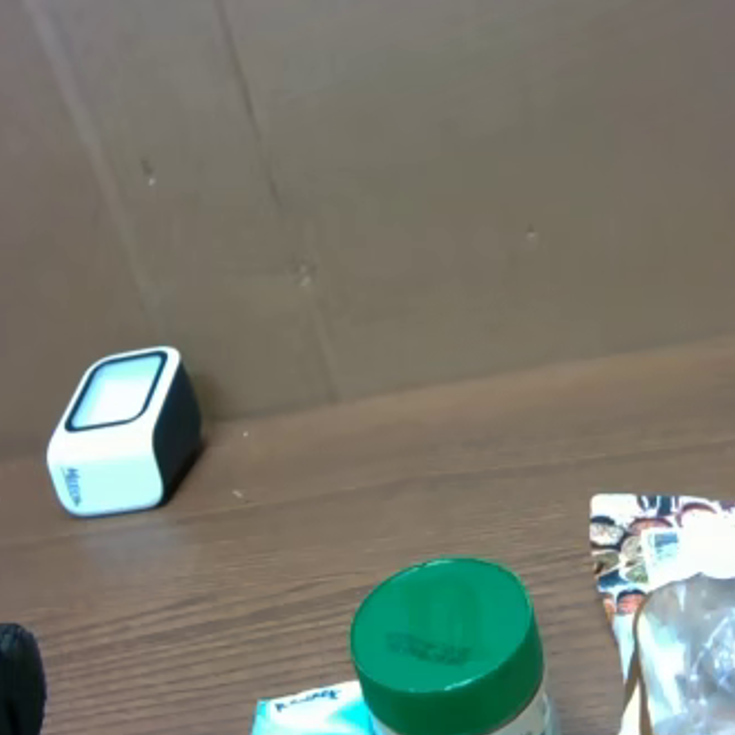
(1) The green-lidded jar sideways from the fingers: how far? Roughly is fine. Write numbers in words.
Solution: Right: nine millimetres.
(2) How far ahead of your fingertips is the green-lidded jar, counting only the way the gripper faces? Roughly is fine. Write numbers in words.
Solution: One hundred six millimetres.
